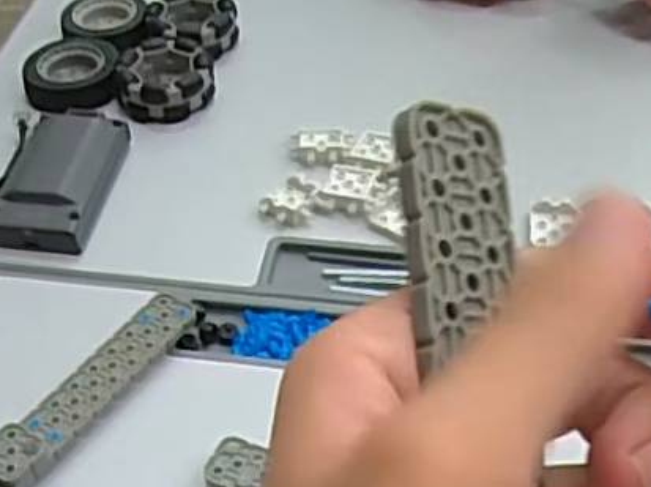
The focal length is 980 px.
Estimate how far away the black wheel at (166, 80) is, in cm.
62.6
